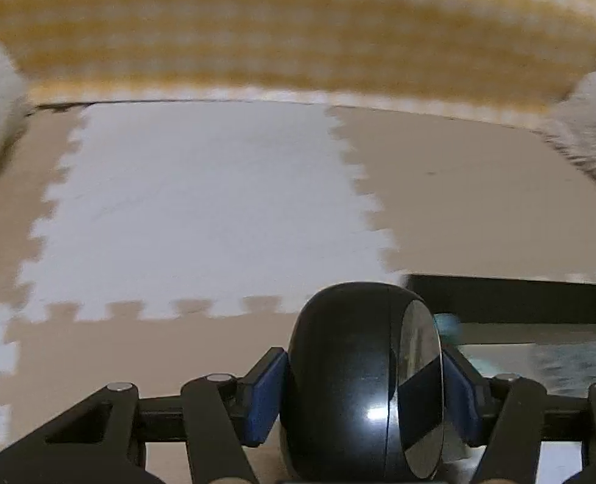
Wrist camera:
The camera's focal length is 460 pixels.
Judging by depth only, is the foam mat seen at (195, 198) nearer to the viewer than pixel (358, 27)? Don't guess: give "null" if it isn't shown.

Yes.

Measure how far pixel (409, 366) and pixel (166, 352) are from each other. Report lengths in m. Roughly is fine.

Approximately 0.19 meters.

